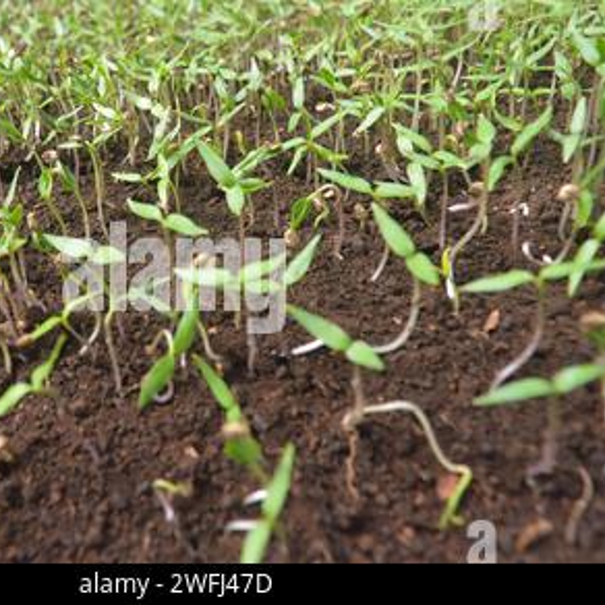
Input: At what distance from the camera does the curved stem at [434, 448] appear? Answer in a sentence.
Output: The estimated depth of the curved stem at [434, 448] from the camera is 21.3 centimeters.
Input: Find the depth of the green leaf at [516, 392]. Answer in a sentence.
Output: The green leaf at [516, 392] is at a depth of 19.4 centimeters.
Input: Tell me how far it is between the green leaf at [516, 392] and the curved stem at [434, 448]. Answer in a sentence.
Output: The 3D distance between the green leaf at [516, 392] and the curved stem at [434, 448] comes to 2.5 centimeters.
